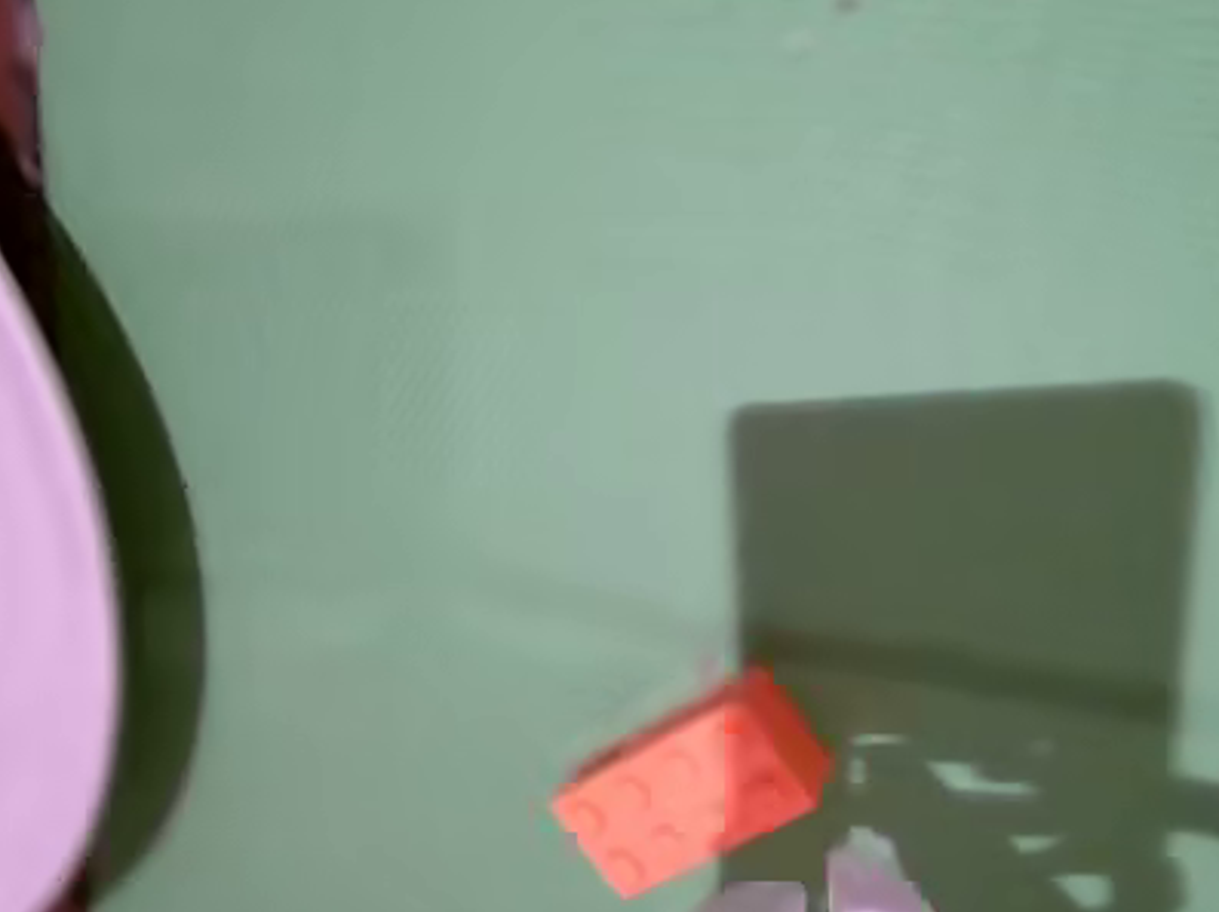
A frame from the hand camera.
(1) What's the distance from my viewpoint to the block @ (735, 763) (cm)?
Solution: The depth is 14.1cm.
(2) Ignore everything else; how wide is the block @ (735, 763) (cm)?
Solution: My estimate is 1.9cm.
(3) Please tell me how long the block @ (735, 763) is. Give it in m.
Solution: 0.038m, roughly.
